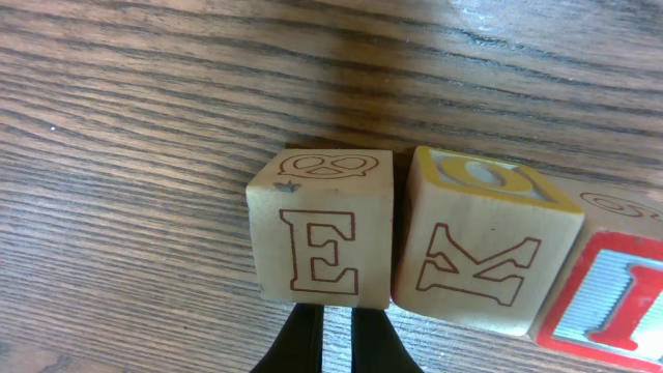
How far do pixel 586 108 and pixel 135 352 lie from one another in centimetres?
18.0

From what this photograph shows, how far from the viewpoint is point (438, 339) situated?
113mm

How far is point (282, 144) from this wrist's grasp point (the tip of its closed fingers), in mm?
48

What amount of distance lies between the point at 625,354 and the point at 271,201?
0.078 m

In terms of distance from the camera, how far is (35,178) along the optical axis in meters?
0.114

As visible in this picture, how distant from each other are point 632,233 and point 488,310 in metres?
0.029

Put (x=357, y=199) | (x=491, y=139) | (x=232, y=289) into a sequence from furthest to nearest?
(x=232, y=289) > (x=491, y=139) > (x=357, y=199)

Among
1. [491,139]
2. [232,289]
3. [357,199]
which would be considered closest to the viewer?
[357,199]

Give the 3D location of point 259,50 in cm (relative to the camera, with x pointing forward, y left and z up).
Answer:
(8.7, 1.9, 3.6)

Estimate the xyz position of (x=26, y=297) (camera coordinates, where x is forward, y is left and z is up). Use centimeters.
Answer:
(13.8, 12.7, -4.6)

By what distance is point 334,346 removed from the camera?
4.77 inches

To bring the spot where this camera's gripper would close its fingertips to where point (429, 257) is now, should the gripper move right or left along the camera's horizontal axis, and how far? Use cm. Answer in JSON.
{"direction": "right", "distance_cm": 2.0}

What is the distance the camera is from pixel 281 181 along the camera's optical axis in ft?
0.226

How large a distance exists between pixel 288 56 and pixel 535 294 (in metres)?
0.078

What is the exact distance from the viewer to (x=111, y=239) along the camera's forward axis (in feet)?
0.391

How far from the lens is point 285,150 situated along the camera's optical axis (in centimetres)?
9.2

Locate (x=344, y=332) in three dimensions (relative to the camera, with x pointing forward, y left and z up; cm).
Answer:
(11.8, -0.4, -5.1)

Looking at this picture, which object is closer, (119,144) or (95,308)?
(119,144)

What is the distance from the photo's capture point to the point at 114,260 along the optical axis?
12.3 cm

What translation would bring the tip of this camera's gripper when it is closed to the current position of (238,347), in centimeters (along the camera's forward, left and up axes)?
(3.4, 3.5, -2.8)

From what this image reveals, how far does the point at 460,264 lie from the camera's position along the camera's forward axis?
0.066 metres

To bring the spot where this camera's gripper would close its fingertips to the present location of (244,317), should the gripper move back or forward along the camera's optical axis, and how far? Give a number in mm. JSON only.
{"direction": "forward", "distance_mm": 27}

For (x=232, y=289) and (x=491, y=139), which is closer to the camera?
(x=491, y=139)

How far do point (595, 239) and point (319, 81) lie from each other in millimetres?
69

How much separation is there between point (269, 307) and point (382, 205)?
0.243 ft

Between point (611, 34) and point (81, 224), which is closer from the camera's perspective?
point (611, 34)

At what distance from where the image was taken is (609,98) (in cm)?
7.9
